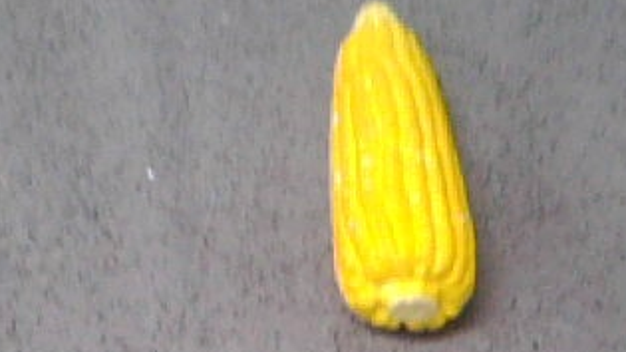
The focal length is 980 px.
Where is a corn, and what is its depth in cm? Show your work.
Pixel: (402, 229)
Edge pixels: (333, 169), (458, 162)
Apparent size = √((458 - 333)² + (169 - 162)²) = 125 px
Real size ≈ 4.7 cm
Depth = focal length × real size / apparent size = 980 × 4.7 / 125 = 36.8 cm
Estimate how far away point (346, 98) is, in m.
0.398
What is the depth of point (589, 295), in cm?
37.7
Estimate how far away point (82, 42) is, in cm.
48.5
